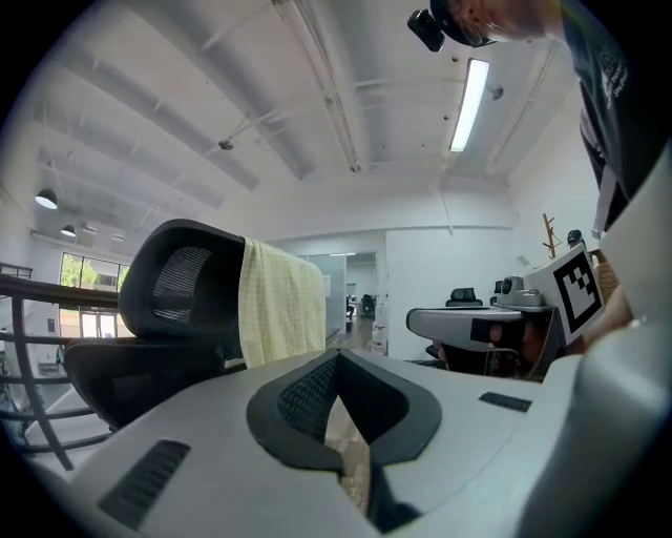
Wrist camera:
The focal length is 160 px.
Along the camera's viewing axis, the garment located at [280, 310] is 7.0 inches out.
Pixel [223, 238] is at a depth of 5.5 inches.
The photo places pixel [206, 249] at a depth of 5.7 inches.
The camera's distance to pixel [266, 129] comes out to 74.6 inches.
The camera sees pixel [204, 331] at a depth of 7.0 inches.
